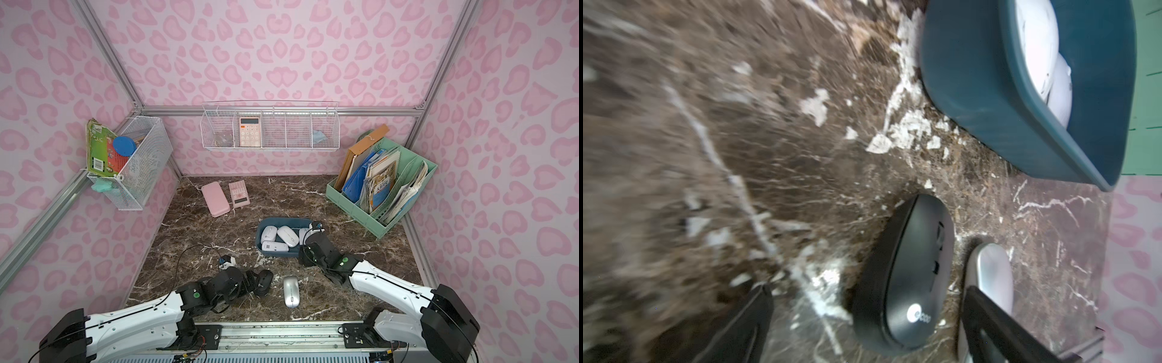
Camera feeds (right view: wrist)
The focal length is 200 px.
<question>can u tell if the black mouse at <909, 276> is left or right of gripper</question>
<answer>Right</answer>
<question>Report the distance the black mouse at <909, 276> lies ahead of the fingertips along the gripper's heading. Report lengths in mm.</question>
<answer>About 19 millimetres</answer>
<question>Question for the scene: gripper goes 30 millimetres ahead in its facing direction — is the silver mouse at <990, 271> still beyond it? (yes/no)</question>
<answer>Yes</answer>
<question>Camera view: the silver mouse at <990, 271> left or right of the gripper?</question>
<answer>Right</answer>
